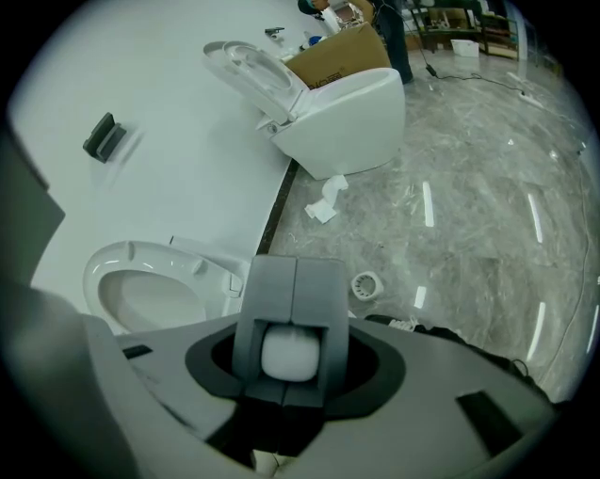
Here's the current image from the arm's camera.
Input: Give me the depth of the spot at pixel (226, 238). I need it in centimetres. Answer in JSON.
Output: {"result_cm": 72.2}
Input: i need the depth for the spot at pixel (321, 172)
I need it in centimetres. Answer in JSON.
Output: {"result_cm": 80.4}
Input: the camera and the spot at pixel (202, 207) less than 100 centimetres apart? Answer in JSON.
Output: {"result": true}
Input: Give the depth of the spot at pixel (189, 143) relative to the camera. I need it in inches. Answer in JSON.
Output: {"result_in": 19.3}
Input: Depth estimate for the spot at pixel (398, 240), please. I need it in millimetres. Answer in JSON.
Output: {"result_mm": 517}
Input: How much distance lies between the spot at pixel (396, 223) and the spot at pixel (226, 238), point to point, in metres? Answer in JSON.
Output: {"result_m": 0.834}
